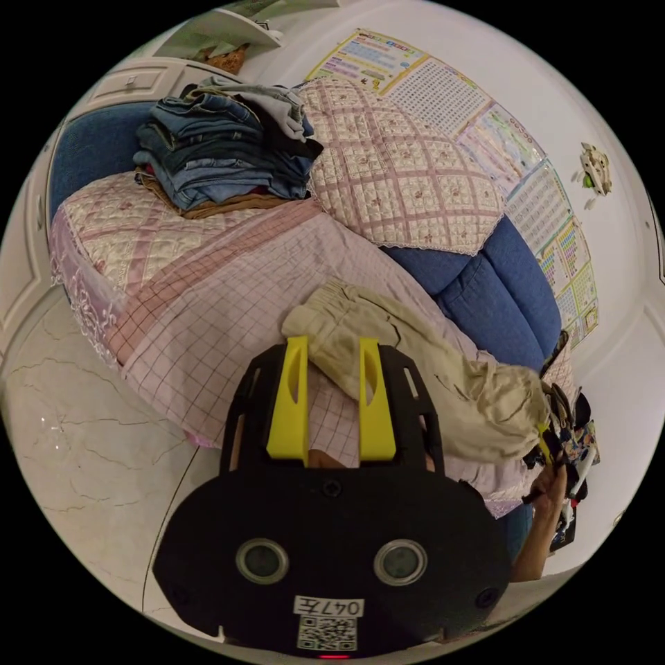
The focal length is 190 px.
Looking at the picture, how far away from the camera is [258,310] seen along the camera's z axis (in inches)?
16.02

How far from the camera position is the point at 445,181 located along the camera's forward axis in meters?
0.803

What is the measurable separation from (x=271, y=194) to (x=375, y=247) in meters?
0.633

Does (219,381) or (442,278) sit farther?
(442,278)

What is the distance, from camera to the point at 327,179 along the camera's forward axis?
856 mm

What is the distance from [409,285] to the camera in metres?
1.041

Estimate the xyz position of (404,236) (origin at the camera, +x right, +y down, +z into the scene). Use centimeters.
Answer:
(38.7, -58.9, 98.5)

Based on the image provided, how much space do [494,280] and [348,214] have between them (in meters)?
1.123

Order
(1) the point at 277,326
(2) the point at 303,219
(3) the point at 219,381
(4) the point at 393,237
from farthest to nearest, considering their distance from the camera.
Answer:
(4) the point at 393,237 → (2) the point at 303,219 → (1) the point at 277,326 → (3) the point at 219,381

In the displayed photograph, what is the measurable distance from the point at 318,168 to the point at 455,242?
906 millimetres

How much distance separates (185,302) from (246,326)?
14.0 cm

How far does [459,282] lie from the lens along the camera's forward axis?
1.166 meters

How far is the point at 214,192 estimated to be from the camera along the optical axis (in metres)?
0.483

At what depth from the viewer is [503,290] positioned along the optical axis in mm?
1118

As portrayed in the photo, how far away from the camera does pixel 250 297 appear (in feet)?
1.349

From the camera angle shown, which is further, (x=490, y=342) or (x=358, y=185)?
(x=490, y=342)

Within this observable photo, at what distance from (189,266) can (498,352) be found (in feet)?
6.429

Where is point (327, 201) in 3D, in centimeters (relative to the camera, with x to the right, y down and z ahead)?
(-5.1, -78.3, 94.3)

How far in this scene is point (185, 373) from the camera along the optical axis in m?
0.267

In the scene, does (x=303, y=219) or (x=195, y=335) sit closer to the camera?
(x=195, y=335)

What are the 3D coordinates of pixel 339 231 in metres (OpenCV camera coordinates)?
(0.014, -0.567, 0.926)

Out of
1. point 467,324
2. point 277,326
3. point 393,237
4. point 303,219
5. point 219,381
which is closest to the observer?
point 219,381

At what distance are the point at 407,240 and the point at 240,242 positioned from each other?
35.58 inches
